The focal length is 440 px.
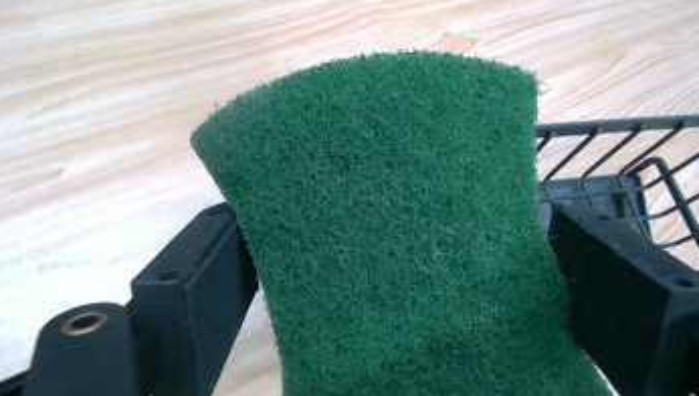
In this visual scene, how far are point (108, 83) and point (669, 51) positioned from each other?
487mm

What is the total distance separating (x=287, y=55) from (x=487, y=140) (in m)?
0.291

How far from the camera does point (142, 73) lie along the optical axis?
0.316 m

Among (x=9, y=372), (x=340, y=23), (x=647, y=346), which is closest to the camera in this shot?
(x=647, y=346)

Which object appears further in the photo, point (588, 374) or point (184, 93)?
point (184, 93)

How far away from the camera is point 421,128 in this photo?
0.255ft

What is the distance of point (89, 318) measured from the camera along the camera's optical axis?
6.6cm

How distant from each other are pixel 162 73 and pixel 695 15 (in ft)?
1.679

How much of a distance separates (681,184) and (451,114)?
362mm

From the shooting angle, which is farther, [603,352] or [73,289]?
[73,289]

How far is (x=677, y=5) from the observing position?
442mm

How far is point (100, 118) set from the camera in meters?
0.296

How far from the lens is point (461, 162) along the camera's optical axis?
3.09 inches

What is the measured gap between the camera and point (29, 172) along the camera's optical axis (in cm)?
27.2

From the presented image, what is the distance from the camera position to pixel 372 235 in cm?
7.8

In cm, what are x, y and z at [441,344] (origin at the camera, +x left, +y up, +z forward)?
(-1.6, -2.6, 7.6)

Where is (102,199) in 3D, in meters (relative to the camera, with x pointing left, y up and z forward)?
(0.152, -0.001, 0.271)

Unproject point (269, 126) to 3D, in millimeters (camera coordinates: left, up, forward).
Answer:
(14, 13, 78)

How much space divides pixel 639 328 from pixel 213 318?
71 millimetres

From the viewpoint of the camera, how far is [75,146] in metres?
0.285

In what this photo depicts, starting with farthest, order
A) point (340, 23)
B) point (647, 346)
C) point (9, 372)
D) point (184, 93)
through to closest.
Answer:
point (340, 23) > point (184, 93) > point (9, 372) > point (647, 346)

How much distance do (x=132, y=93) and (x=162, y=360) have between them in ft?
0.935

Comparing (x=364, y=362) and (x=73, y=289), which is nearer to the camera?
(x=364, y=362)
